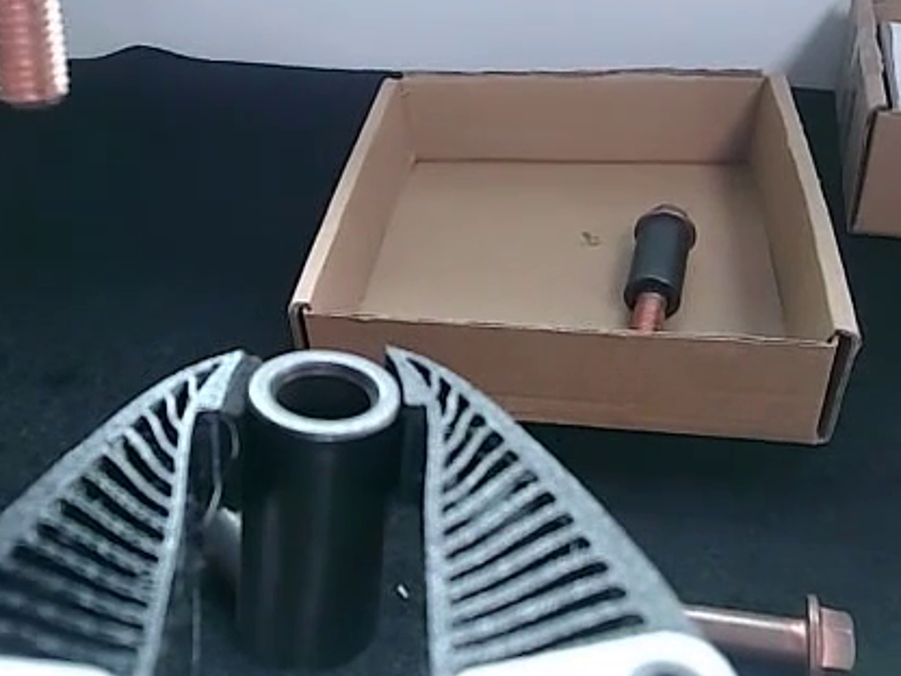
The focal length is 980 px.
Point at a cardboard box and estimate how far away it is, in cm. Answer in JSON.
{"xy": [471, 250], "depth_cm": 37.1}
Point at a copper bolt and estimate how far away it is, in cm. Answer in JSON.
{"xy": [817, 640], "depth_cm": 22.1}
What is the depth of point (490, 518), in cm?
10.0
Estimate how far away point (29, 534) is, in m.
0.093
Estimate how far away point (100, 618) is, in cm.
8.7
